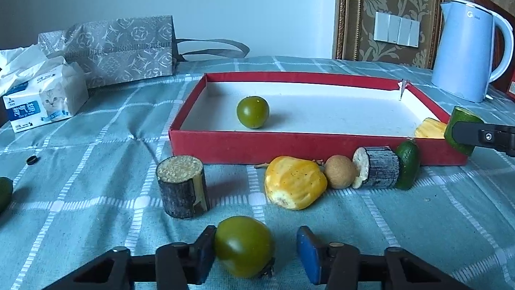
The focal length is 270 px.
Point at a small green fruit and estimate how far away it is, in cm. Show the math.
Location: (253, 112)
Endpoints: (236, 112), (269, 112)
Span in pixels = 269 - 236 = 33 px
True span ~ 3.4 cm
Distance = focal length * true span / span in pixels = 270 * 3.4 / 33 = 27.8 cm
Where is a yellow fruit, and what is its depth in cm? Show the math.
Location: (295, 182)
Endpoints: (264, 178), (326, 190)
Span in pixels = sqrt((326 - 264)**2 + (190 - 178)**2) = 63 px
True span ~ 4.7 cm
Distance = focal length * true span / span in pixels = 270 * 4.7 / 63 = 20.1 cm
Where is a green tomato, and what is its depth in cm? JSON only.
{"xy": [244, 246], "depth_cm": 12.9}
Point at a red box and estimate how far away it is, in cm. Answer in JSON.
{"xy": [296, 144], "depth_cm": 21.8}
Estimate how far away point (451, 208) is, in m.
0.189
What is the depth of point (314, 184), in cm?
19.3
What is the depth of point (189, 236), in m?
0.169
